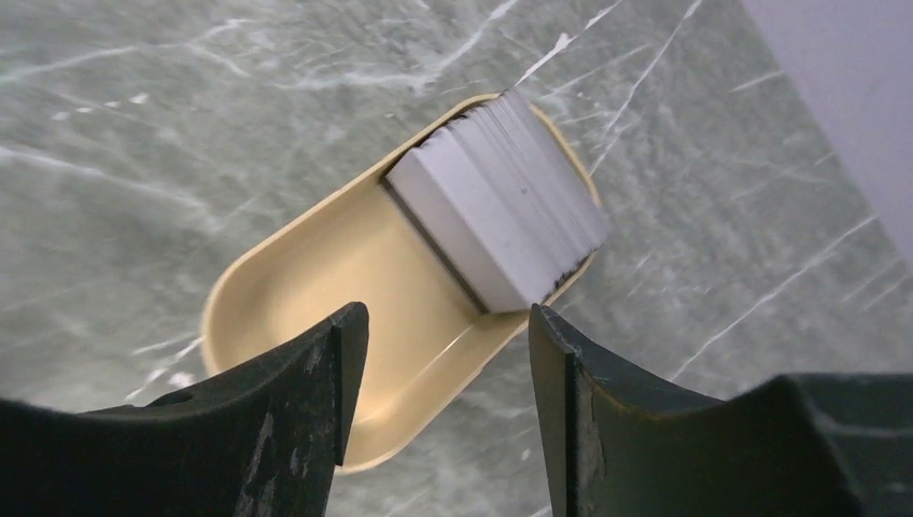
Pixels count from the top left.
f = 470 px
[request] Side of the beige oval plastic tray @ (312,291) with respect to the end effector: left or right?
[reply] left
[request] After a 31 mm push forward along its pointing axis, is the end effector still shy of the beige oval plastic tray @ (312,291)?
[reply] yes
